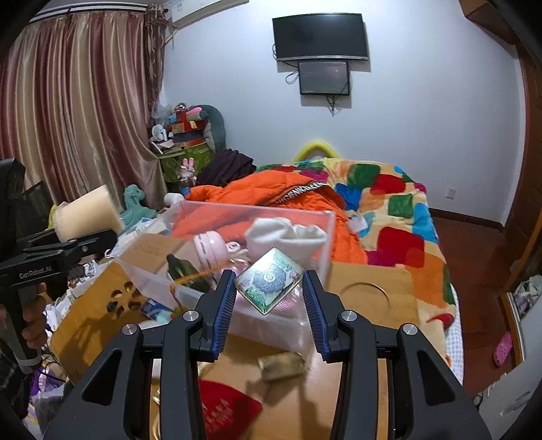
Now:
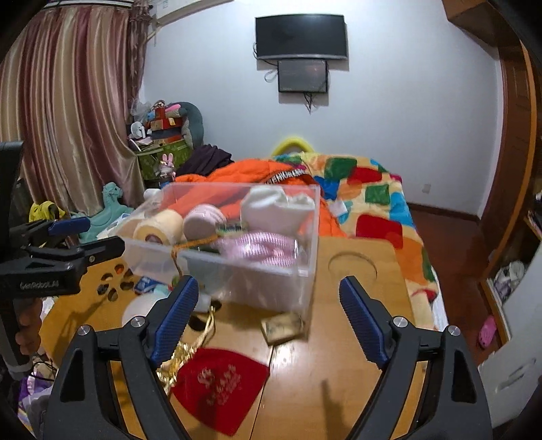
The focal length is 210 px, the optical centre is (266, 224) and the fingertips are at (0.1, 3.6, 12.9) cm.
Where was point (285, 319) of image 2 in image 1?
[283, 358]
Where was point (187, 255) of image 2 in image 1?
[184, 291]
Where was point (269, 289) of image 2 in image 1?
[271, 324]
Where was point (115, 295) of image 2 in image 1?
[122, 313]
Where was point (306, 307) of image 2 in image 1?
[307, 344]
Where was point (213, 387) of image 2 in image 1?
[205, 416]
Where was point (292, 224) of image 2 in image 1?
[300, 256]
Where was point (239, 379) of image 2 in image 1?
[231, 412]
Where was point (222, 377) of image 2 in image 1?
[214, 410]
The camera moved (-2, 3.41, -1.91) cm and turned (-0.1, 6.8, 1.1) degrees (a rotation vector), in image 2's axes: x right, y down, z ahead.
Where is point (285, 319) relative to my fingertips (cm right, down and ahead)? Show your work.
Same point in image 1: (283, 358)
Lens distortion: too large to triangulate
Estimated depth ≈ 19.0 cm
Right of the camera ≈ 1.8 cm
Down from the camera ≈ 9.2 cm
From the fingertips = (right, down, depth) - fingertips = (1.8, 9.2, 19.0) - (0.1, 3.6, 12.9) = (1.7, 5.6, 6.1) cm
Between the fingers? no
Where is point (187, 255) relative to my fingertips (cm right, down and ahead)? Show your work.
Same point in image 1: (184, 291)
Lens distortion: too large to triangulate
Estimated depth ≈ 18.4 cm
Right of the camera ≈ -7.4 cm
Down from the camera ≈ 2.9 cm
From the fingertips = (right, down, depth) - fingertips = (-7.4, 2.9, 18.4) - (0.1, 3.6, 12.9) = (-7.5, -0.7, 5.5) cm
Between the fingers? no
